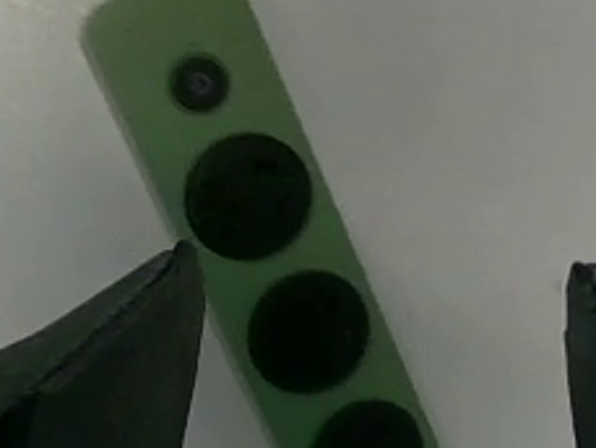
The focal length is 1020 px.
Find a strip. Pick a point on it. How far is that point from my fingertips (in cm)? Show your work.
Where the fingertips would meet: at (382, 279), depth ≈ 14.9 cm
Strip: at (298, 319), depth ≈ 30.3 cm
Ahead = object depth − fingertip depth = 30.3 − 14.9 = 15.4 cm
Right of the fingertips ≈ -3.1 cm
Down from the fingertips ≈ 3.0 cm
Total distance = √(ahead² + right² + down²) = √(15.4² + (-3.1)² + 3.0²) = 16.0 cm
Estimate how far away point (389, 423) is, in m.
0.315
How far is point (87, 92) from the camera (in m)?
0.308
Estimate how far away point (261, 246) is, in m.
0.297
